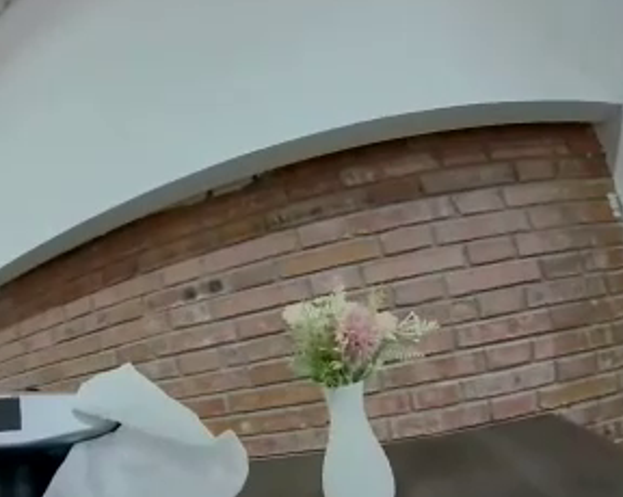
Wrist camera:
Need depth of point 223,314 from the camera. Round it. -> 75 cm
Is point 46,428 less than 6 cm from the camera? -> no
Please tell me the depth of point 239,312 as seen from the camera. Round it. -> 75 cm
i need the depth for point 18,325
Round it. -> 82 cm
How far is point 308,113 from me, looking through this camera? Round it. -> 70 cm
Between point 239,312 and point 414,271, what's the distance? Round it. -> 41 cm
Straight-line distance, point 223,314 to point 396,93? Round it. -> 61 cm
Can you estimate how far point 46,428 is from point 308,113? Round it. -> 70 cm
